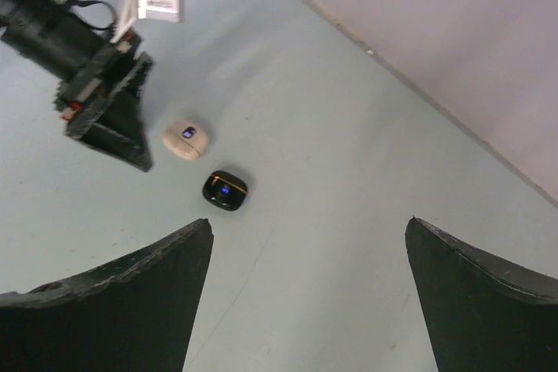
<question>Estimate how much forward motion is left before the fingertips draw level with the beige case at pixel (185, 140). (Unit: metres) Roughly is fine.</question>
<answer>Measured along the approach axis, the fingertips are short of the beige case by 0.24 metres.</answer>
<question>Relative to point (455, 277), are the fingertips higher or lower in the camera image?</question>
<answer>The fingertips are higher in the camera image.</answer>
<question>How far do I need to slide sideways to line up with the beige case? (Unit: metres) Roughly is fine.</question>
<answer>Measured sideways from the fingers, the position of the beige case is 0.16 metres to the left.</answer>
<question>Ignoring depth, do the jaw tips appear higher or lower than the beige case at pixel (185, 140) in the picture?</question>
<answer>In the picture, the jaw tips appear lower than the beige case at pixel (185, 140).</answer>
